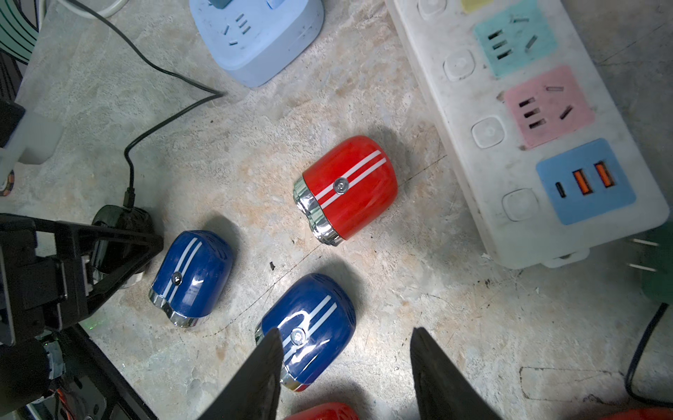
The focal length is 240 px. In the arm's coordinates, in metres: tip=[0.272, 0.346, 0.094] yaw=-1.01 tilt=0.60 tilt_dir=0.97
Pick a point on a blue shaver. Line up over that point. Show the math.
Blue shaver: pixel (316, 327)
Where the gripper would land: (374, 289)
Error right in the picture ~ -0.035 m
Error up in the picture ~ -0.020 m
Picture right, in the arm's axes = (cos(yaw), sin(yaw)) = (cos(-1.01), sin(-1.01)) = (0.532, -0.847)
Picture up, in the arm's axes = (-sin(yaw), cos(yaw)) = (0.847, 0.532)
Move = error right * picture right + error up * picture up = -0.035 * (0.532, -0.847) + (-0.020) * (0.847, 0.532) = (-0.036, 0.019) m
Goal = tip + move = (0.272, 0.346) + (-0.036, 0.019) = (0.236, 0.365) m
Distance to move = sqrt((-0.036)**2 + 0.019**2) = 0.041 m
Lined up before the move (within 0.02 m)? 0.041 >= 0.02, so no
